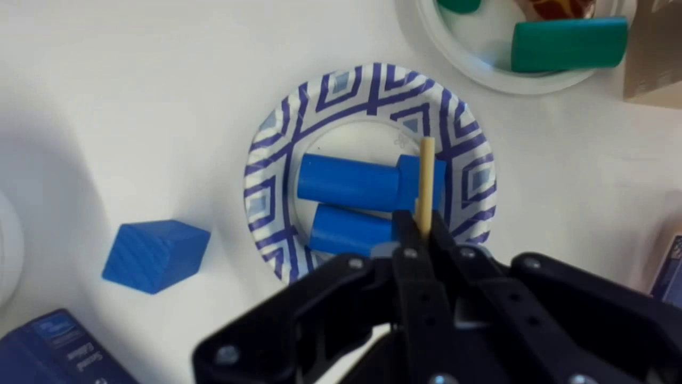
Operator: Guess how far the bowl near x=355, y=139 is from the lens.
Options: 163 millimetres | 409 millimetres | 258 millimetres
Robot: 258 millimetres
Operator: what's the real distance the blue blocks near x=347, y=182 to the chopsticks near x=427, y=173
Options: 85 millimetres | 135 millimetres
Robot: 85 millimetres
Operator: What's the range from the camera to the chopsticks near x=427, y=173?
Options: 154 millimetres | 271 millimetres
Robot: 154 millimetres
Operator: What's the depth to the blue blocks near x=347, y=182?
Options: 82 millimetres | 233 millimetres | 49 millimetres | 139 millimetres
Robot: 233 millimetres
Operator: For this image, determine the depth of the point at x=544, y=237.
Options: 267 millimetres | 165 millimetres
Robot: 267 millimetres
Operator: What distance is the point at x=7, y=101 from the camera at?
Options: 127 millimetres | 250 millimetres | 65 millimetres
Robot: 250 millimetres
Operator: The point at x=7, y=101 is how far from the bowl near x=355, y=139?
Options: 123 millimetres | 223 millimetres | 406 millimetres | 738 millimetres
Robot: 223 millimetres
